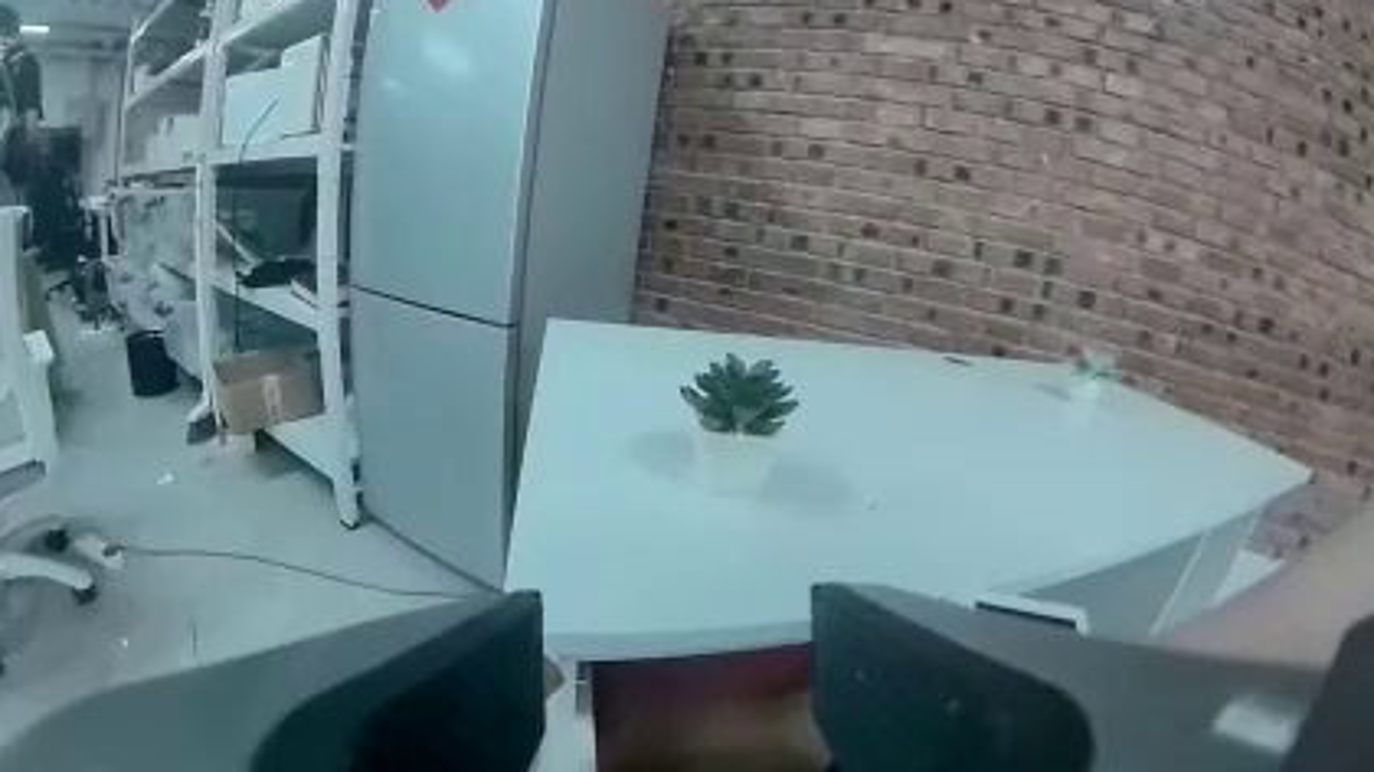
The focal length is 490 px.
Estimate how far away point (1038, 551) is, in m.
0.268
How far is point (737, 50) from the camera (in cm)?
115.8
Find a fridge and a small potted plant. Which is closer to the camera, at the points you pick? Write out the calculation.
Fridge: pixel (508, 103), depth ≈ 78.1 cm
Small potted plant: pixel (740, 407), depth ≈ 28.4 cm
Depths: 28.4 < 78.1
Closer to the camera: small potted plant
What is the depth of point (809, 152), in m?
1.138
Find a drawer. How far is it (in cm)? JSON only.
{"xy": [675, 747], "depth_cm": 33.5}
